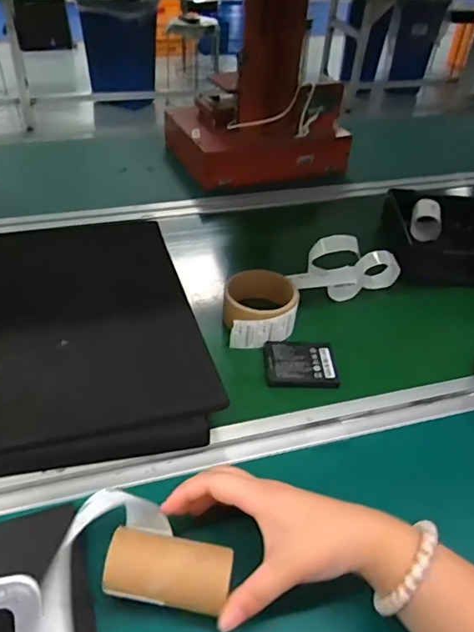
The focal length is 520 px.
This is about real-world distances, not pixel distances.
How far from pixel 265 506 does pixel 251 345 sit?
24.3 cm

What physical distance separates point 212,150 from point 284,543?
0.662 metres

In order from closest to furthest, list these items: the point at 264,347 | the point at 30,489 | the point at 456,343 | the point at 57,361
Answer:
the point at 30,489
the point at 57,361
the point at 264,347
the point at 456,343

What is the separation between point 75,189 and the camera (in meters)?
0.896

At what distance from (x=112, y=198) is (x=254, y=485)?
2.244 feet

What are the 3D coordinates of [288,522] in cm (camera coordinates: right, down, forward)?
(3.4, 13.8, 34.4)

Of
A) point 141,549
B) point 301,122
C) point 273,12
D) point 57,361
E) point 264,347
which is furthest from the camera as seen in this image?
point 301,122

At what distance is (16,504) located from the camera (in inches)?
16.36

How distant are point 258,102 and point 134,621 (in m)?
0.766

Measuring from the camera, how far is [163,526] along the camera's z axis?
38.0 centimetres

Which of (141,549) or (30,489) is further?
(30,489)

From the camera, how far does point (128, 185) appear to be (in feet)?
2.999

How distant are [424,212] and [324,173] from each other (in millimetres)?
264

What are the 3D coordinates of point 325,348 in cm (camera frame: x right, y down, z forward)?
(9.6, 3.6, 56.9)

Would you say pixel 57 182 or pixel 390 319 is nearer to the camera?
pixel 390 319

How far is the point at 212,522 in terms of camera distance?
407 millimetres

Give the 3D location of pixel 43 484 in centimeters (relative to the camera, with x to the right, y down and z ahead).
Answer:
(-16.4, 14.4, 42.8)

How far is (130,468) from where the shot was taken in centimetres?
44.3

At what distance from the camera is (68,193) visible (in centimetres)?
89.4

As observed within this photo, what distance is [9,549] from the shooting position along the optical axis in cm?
37.5

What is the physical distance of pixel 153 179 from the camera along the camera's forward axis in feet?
3.002

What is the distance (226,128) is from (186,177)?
105mm

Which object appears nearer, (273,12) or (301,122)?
(273,12)
